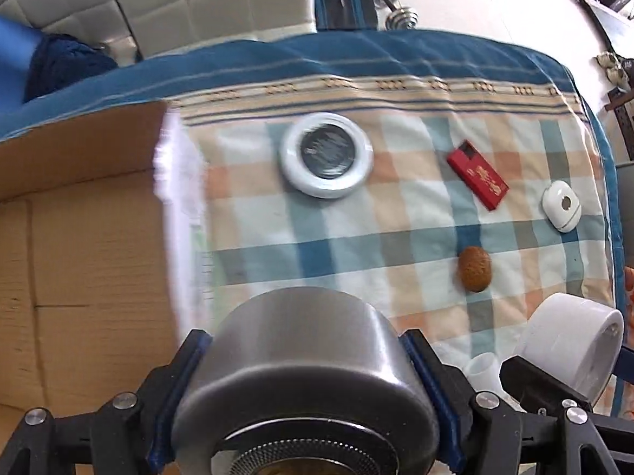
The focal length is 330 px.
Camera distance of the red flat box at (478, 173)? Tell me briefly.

The red flat box at (478, 173) is at a depth of 0.279 metres.

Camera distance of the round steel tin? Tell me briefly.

The round steel tin is at a depth of 0.068 metres.

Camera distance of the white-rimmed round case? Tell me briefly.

The white-rimmed round case is at a depth of 0.275 metres.

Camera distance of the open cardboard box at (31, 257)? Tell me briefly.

The open cardboard box at (31, 257) is at a depth of 0.253 metres.

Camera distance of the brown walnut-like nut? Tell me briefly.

The brown walnut-like nut is at a depth of 0.266 metres.

